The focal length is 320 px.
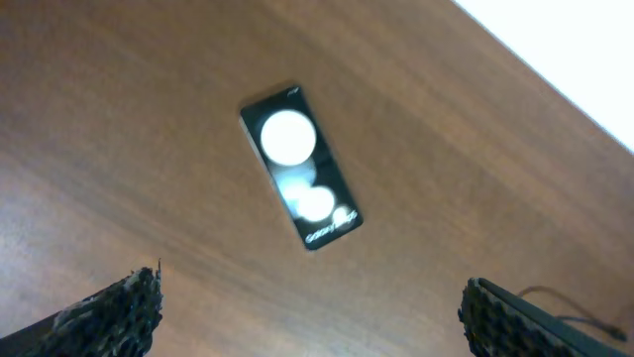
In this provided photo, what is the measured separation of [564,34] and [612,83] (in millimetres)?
87

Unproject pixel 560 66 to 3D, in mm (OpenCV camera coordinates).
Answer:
(293, -136, 384)

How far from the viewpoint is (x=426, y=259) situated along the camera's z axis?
373 millimetres

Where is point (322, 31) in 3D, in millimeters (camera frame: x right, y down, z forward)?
(6, -163, 354)

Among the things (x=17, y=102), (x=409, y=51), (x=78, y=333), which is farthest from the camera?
(x=409, y=51)

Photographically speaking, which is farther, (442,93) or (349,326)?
(442,93)

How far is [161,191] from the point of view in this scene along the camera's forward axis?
0.316 meters

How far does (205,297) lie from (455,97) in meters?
0.358

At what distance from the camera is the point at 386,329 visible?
36.0 centimetres

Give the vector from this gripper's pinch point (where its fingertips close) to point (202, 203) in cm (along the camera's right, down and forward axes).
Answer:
(-11.5, -0.9, 22.9)

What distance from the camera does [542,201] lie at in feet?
1.338

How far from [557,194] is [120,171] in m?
0.513

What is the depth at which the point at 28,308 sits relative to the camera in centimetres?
29.0

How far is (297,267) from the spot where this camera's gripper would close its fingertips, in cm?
25.4

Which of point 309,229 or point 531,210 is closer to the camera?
point 309,229

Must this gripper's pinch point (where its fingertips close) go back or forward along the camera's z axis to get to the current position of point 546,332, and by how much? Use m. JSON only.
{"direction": "back", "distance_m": 0.029}

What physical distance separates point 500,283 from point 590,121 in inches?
9.89

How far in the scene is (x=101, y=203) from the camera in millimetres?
305

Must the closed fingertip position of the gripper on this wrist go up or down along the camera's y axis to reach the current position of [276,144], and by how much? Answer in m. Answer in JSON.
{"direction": "up", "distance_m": 0.070}

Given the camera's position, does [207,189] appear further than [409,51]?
No

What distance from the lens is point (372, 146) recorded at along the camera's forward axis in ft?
1.191

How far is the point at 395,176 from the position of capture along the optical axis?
0.368 m

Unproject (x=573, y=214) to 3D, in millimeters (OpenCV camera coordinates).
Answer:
(335, 46, 417)

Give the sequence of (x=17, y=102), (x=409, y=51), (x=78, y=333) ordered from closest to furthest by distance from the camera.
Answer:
(x=78, y=333)
(x=17, y=102)
(x=409, y=51)

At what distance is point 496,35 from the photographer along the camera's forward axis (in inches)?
15.56

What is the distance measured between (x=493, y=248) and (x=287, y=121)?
0.292 meters

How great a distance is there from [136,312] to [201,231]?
0.251 meters
